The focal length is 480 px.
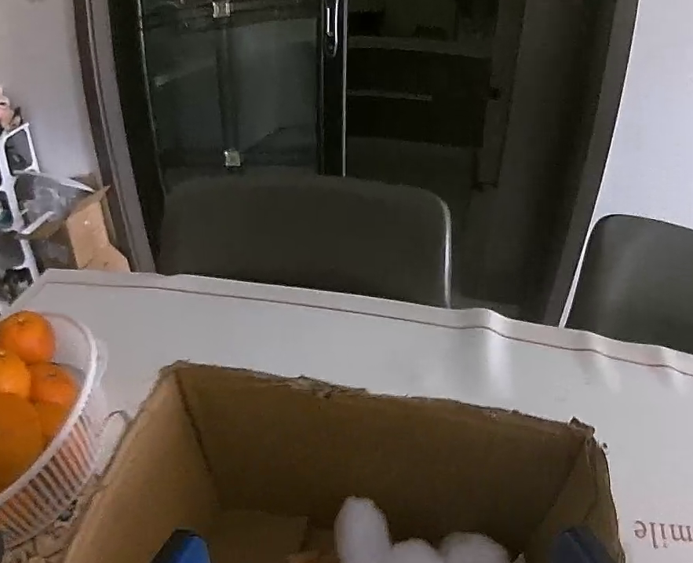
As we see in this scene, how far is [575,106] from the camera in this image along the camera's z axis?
1.28 metres

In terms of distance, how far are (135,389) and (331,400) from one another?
30.0 centimetres

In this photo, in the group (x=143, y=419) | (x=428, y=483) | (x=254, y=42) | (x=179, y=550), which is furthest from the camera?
(x=254, y=42)

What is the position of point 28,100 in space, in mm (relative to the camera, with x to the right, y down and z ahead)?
(-1137, -735, 1405)

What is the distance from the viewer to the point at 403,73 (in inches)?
58.82

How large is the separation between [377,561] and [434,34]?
4.984ft

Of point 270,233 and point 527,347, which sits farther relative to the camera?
point 270,233

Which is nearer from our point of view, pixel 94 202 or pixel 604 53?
pixel 604 53

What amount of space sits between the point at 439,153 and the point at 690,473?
2063 millimetres

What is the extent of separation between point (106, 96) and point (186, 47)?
308 mm

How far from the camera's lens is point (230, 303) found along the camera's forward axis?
560 millimetres

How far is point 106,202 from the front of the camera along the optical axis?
1.59 meters

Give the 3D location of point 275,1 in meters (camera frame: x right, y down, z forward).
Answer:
(-0.210, -0.826, 1.225)

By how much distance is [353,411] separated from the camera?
235mm

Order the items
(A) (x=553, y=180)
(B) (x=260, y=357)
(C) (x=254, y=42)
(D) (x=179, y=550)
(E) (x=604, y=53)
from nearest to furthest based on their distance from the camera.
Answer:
(D) (x=179, y=550) → (B) (x=260, y=357) → (E) (x=604, y=53) → (C) (x=254, y=42) → (A) (x=553, y=180)

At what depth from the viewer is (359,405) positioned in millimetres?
231

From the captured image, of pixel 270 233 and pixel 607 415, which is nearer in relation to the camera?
pixel 607 415

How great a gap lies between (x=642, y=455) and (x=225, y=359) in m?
0.42

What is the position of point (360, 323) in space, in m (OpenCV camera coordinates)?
(0.015, 0.046, 0.523)

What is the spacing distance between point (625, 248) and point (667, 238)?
2.76 inches

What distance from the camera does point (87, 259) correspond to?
5.154 feet

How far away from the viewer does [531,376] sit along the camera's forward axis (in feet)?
1.49

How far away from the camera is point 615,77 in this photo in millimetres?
1018
